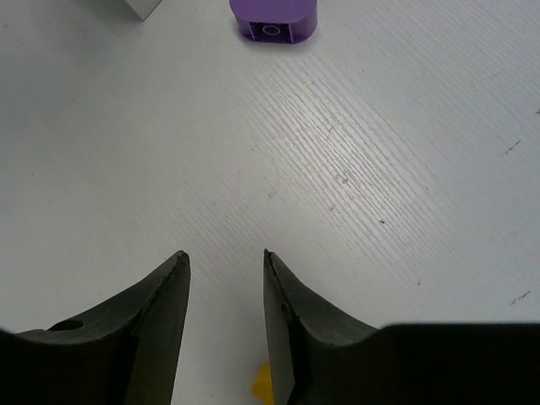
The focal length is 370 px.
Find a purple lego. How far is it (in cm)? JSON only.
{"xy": [285, 18], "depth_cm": 25.4}
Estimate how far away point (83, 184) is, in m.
0.321
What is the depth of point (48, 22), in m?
0.332
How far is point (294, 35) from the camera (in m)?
0.273
